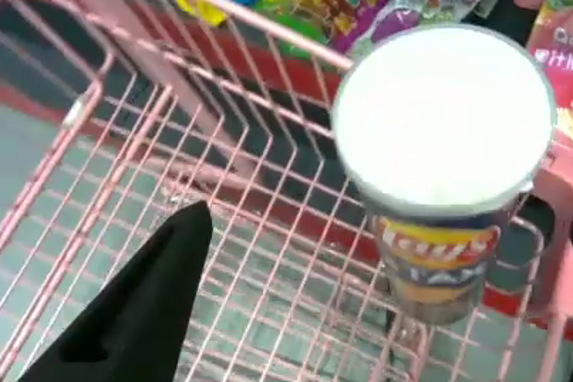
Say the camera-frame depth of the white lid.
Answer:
0.149 m
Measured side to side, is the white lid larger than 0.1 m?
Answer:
No
